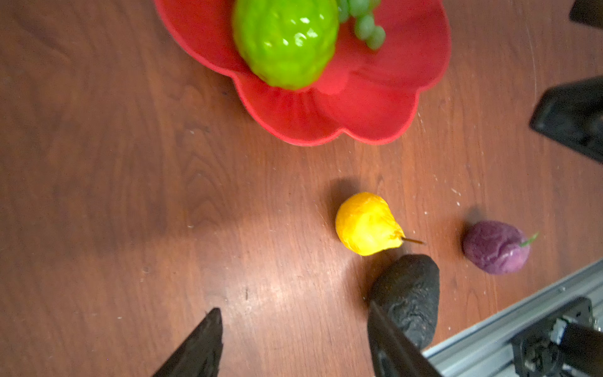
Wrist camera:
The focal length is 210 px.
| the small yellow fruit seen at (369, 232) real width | 50 mm. |
